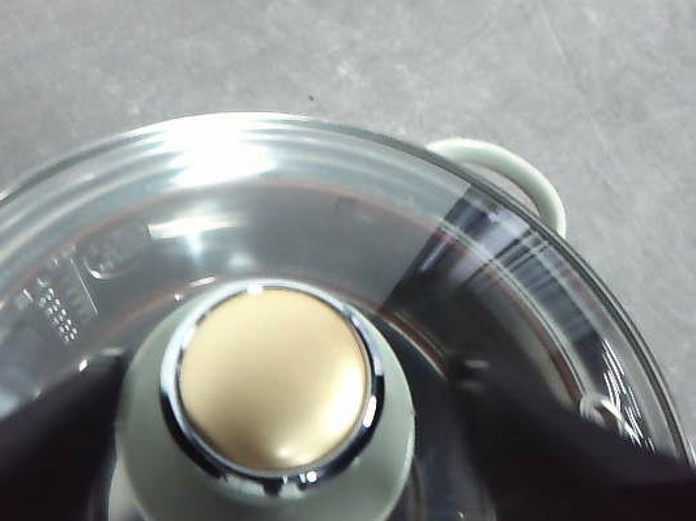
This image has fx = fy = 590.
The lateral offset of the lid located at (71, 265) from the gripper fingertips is 78 millimetres to the left.
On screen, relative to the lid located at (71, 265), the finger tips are lower.
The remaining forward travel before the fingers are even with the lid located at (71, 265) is 83 millimetres.
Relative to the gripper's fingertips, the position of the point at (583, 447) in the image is lower.
